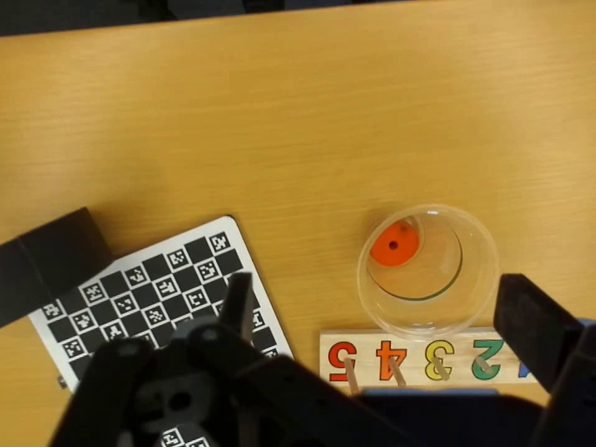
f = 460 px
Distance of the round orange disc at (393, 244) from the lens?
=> Approximately 402 mm
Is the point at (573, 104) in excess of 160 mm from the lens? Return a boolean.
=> True
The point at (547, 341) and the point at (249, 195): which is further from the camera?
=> The point at (249, 195)
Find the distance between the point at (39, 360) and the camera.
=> Approximately 427 mm
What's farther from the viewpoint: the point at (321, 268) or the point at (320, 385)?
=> The point at (321, 268)
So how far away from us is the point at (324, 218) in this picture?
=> Approximately 403 mm
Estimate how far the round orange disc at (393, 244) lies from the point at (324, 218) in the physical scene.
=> Approximately 65 mm
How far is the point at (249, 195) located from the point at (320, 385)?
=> Approximately 317 mm
